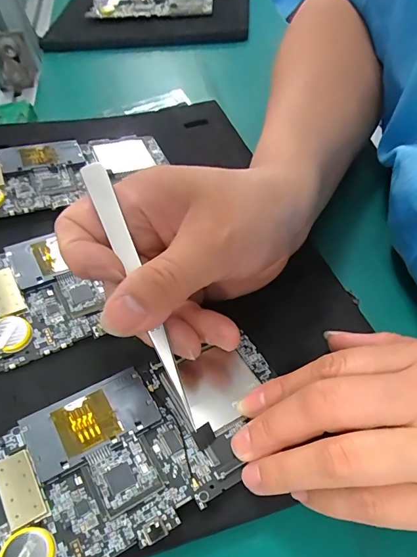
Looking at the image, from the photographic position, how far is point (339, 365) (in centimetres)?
16.0

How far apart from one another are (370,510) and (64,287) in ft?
0.621

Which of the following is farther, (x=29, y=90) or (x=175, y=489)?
(x=29, y=90)

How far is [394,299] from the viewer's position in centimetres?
24.7

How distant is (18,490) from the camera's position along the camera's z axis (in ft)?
0.494

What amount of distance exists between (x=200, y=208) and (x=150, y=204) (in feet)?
0.072

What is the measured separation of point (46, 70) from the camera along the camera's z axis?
0.487 m

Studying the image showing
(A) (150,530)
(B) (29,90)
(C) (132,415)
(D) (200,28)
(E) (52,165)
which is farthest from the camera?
(D) (200,28)

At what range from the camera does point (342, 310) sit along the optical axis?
0.224m

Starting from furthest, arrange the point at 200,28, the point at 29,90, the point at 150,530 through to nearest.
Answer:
the point at 200,28 > the point at 29,90 > the point at 150,530

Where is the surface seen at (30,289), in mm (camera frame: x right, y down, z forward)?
(-99, 9, 225)

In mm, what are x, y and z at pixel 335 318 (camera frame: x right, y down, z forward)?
(73, 25, 221)

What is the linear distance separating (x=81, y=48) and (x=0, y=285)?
0.396 meters

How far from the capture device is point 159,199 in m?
0.178

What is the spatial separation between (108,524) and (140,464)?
0.087 ft

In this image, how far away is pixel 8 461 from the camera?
0.159m

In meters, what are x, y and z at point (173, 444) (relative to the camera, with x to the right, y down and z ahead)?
(-0.016, 0.077, 0.170)

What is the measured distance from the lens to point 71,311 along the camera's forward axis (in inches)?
8.80

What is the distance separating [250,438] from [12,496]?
0.100 metres

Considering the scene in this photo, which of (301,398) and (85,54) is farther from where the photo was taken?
(85,54)

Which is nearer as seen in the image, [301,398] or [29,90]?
[301,398]

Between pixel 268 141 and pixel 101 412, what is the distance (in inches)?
6.97

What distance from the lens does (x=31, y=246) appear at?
23.7 centimetres
